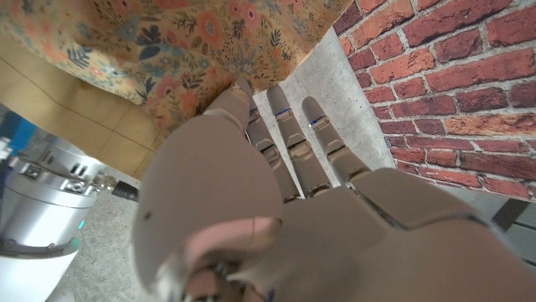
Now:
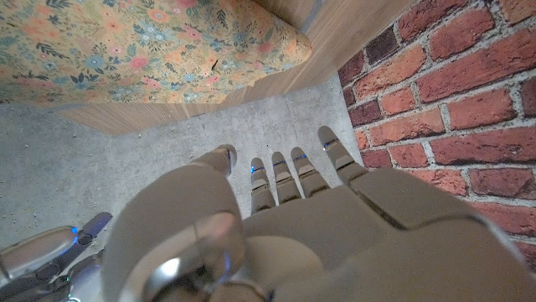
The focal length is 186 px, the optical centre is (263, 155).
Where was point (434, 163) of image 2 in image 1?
[408, 47]
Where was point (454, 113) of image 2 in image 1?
out of view
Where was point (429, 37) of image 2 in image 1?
out of view
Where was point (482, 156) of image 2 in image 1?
[443, 28]
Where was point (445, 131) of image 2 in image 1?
[414, 14]
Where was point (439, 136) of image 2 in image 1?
[409, 20]
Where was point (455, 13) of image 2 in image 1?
out of view
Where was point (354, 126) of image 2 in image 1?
[338, 34]
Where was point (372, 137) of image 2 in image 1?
[355, 40]
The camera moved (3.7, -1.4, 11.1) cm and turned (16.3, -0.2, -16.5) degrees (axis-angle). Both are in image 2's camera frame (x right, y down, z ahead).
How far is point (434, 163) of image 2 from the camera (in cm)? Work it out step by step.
In image 1: (408, 47)
Lens distortion: small, but non-square pixels can throw off triangulation
Depth by eye ≈ 44.8 cm
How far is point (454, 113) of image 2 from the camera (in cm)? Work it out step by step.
In image 1: out of view, so can't triangulate
Depth by eye ≈ 38.7 cm
